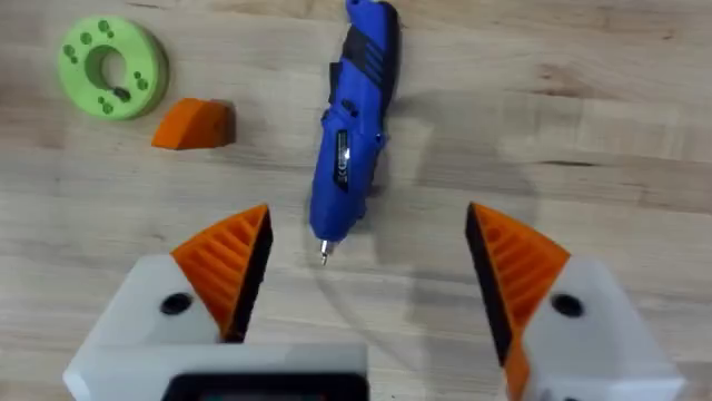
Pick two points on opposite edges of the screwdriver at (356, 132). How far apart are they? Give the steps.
Physical span ~ 5.4 cm
Edge pixels: (321, 127), (385, 137)
Apparent span = sqrt((385 - 321)**2 + (137 - 127)**2) = 65 px
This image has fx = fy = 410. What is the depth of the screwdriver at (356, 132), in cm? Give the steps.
Distance from the camera = focal length * physical span / apparent span = 410 * 5.4 / 65 = 34.1 cm
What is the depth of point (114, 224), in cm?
39.4
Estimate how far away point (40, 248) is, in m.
0.401
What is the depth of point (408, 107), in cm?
36.5
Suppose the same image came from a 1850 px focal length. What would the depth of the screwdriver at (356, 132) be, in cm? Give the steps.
Distance from the camera = focal length * physical span / apparent span = 1850 * 5.4 / 65 = 153.7 cm
